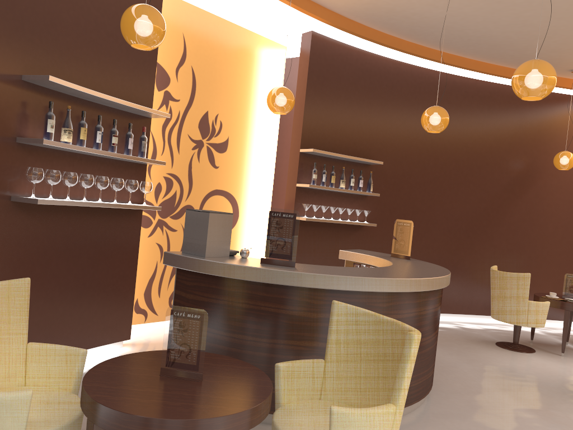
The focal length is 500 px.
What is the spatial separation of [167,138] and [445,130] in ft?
14.0

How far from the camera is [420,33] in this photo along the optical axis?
21.7 ft

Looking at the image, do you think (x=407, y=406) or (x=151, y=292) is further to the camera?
(x=151, y=292)

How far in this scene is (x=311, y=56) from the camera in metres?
6.38

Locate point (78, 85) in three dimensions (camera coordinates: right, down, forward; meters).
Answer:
(-1.56, -0.96, 3.71)

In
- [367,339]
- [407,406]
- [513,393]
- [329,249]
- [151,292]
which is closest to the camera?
[367,339]

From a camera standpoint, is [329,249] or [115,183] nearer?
[115,183]

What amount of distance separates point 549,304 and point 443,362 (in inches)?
70.7

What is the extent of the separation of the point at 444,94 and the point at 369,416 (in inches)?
251

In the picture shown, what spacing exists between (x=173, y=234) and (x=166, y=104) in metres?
1.53

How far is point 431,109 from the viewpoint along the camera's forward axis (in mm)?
5332

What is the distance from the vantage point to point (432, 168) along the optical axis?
758 centimetres

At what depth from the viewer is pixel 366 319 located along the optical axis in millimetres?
2816

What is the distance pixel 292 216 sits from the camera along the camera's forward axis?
11.9 feet

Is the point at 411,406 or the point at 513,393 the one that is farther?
the point at 513,393

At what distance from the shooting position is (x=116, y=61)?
435 cm

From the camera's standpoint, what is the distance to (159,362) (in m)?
2.54

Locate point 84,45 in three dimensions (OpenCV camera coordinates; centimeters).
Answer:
(-164, -138, 404)

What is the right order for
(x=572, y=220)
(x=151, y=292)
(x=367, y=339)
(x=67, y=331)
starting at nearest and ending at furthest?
(x=367, y=339)
(x=67, y=331)
(x=151, y=292)
(x=572, y=220)

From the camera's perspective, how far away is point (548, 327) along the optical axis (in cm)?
803

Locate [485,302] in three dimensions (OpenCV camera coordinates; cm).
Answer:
(319, 141, 796)

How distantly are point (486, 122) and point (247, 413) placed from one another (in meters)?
7.03

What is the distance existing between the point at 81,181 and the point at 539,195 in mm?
7065
